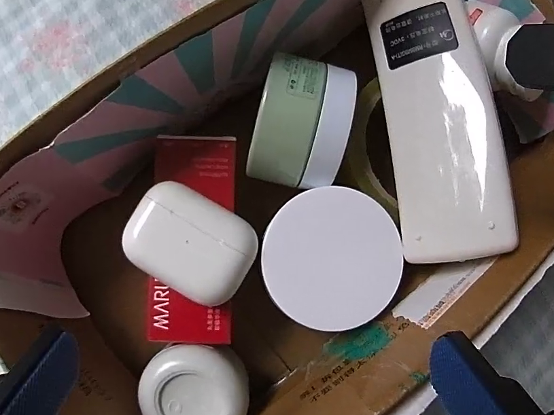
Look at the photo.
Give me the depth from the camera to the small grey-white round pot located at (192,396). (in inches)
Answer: Looks like 7.2 inches.
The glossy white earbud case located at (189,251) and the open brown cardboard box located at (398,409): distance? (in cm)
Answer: roughly 10.9 centimetres
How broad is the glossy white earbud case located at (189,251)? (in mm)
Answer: It's about 57 millimetres across.
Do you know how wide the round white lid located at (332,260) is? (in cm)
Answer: 6.7 centimetres or so.
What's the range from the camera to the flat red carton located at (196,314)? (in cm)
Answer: Somewhere near 19.3 centimetres.
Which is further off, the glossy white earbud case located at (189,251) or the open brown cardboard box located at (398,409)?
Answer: the glossy white earbud case
